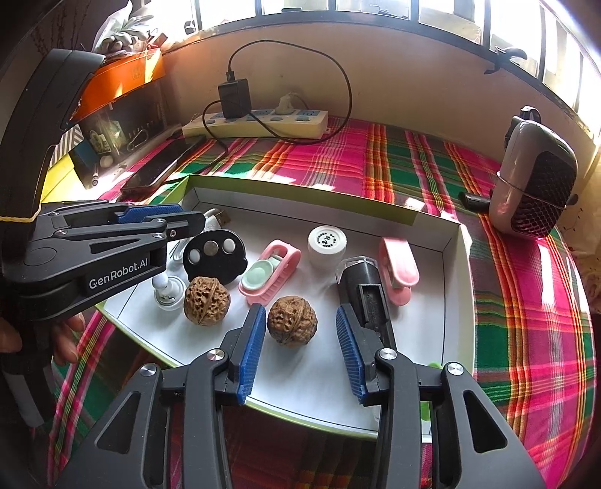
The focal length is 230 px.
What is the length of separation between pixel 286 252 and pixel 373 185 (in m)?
0.137

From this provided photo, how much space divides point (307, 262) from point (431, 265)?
0.099m

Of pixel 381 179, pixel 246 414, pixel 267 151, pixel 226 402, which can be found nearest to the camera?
pixel 226 402

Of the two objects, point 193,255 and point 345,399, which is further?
point 193,255

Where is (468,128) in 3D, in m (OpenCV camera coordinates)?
(0.317, -0.232, 0.298)

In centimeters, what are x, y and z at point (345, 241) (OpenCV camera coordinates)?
(3.2, -0.7, 15.5)

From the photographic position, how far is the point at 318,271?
164mm

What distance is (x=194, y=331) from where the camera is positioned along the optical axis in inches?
5.39

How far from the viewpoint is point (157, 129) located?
1.349 ft

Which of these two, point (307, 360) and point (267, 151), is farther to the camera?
point (267, 151)

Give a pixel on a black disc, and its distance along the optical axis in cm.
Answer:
(216, 258), 15.3 cm

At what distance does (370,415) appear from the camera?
0.102 meters

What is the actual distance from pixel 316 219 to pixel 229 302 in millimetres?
97

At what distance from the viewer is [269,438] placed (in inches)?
3.81

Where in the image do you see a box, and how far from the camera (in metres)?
(453, 263), 0.143 metres

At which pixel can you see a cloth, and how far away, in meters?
(432, 169), 0.261 meters

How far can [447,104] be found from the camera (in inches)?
11.24

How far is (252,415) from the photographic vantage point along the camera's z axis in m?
0.105

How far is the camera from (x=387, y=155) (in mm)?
280

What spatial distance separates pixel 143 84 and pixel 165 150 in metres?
0.187
